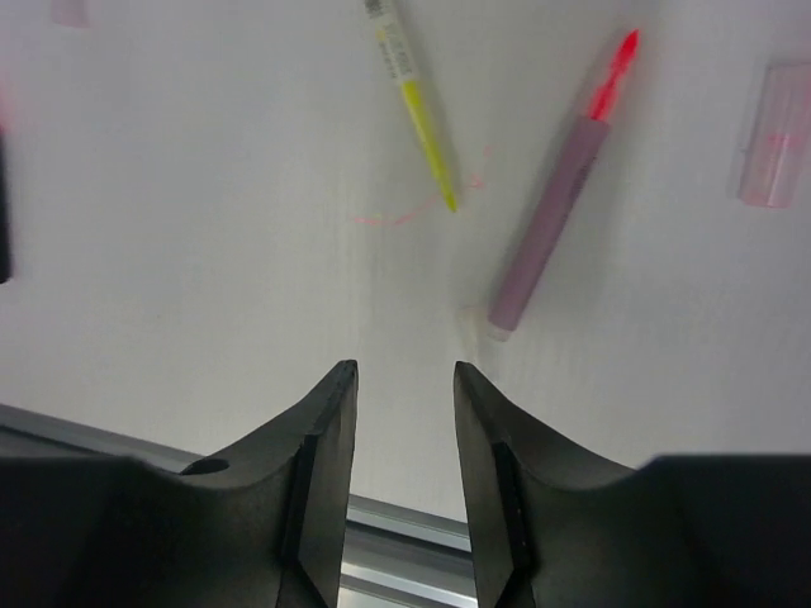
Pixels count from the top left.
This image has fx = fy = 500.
the pink cap @ (778, 146) side relative to gripper (left/right) - Right.
fingers to the yellow pen @ (393, 43) forward along the gripper's axis - 8.7 cm.
side offset from the fingertips to the yellow pen @ (393, 43) - Left: 0.3 cm.
depth reading for the pink cap @ (778, 146) - 14.7 cm.
